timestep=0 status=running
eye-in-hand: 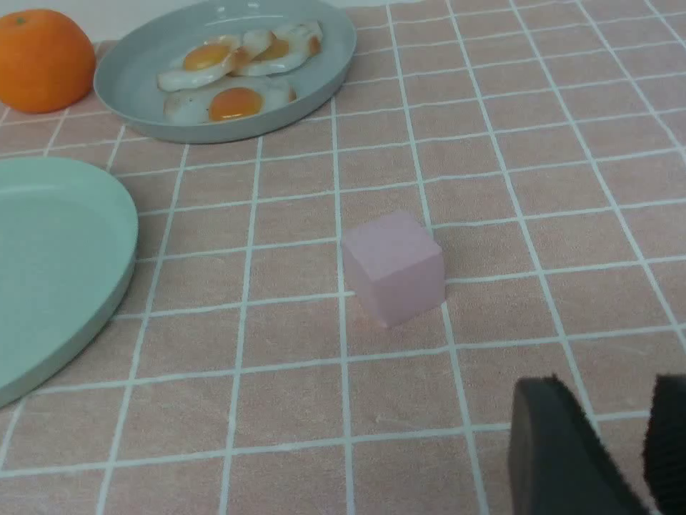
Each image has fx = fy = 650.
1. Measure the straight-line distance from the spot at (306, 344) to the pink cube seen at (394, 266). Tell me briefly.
Best guess: 5.6cm.
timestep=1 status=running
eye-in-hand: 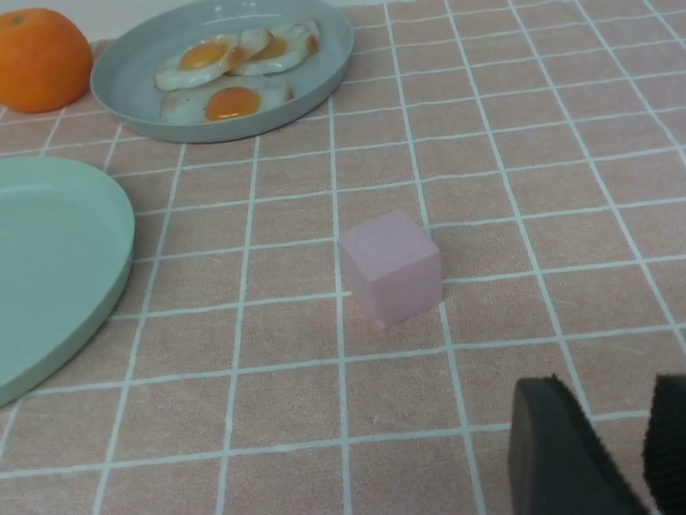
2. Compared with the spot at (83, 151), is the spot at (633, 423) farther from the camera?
no
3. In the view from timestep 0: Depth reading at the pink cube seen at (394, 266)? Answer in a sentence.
The camera is 27.4cm from the pink cube seen at (394, 266).
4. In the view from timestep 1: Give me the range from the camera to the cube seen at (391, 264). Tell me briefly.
27.3cm.
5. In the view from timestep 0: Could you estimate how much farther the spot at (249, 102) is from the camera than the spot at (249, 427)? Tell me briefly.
Something like 16.9cm.
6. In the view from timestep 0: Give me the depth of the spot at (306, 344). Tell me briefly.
Maybe 29.3cm.
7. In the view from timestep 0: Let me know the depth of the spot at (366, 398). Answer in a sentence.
That's 26.9cm.
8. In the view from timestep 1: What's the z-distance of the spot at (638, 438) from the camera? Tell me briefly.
About 24.1cm from the camera.
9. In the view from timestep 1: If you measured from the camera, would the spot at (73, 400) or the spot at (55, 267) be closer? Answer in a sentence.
The closer one is the spot at (73, 400).
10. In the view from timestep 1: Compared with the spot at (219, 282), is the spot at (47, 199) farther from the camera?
yes
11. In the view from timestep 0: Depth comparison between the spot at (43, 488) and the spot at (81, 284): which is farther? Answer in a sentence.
The spot at (81, 284) is more distant.
